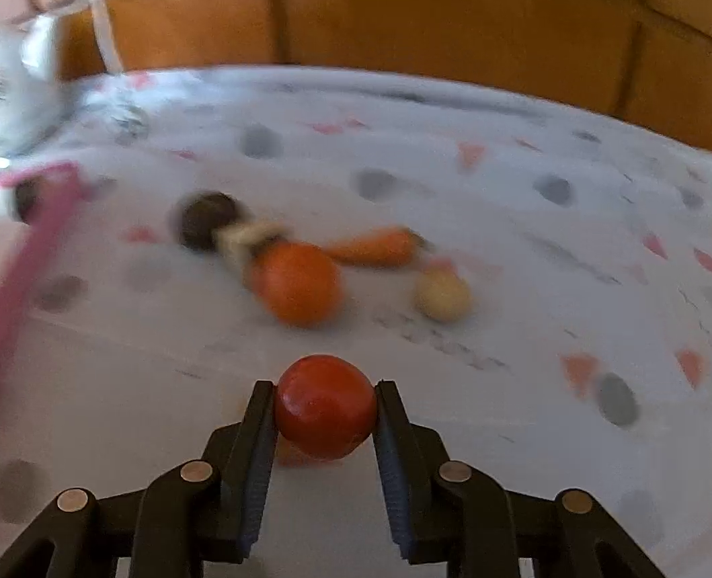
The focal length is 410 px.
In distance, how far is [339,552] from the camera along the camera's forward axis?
0.122 metres

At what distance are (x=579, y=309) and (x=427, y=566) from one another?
15.8 cm

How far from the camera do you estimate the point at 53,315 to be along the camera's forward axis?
0.182 metres

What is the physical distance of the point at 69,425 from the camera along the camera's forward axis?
14.2 cm

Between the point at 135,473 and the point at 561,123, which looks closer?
the point at 135,473

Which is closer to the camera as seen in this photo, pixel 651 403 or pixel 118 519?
pixel 118 519

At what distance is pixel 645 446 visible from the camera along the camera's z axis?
0.148m

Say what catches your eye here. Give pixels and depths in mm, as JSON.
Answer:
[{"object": "pale round fruit", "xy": [440, 294], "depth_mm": 192}, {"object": "carrot", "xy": [373, 246], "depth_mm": 219}, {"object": "red tomato", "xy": [324, 408], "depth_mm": 101}]

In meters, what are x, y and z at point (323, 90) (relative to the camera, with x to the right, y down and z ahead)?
(-0.030, -0.201, 0.384)

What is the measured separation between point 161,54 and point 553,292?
1.587 feet

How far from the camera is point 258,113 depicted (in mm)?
353

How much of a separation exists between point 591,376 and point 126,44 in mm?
572

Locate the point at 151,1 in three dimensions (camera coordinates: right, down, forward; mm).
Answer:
(-231, -337, 351)

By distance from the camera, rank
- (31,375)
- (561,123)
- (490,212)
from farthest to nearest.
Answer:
1. (561,123)
2. (490,212)
3. (31,375)

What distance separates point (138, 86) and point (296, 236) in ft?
1.084

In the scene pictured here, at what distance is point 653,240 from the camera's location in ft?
0.832

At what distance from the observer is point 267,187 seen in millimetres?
271

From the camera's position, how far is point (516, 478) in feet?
0.469
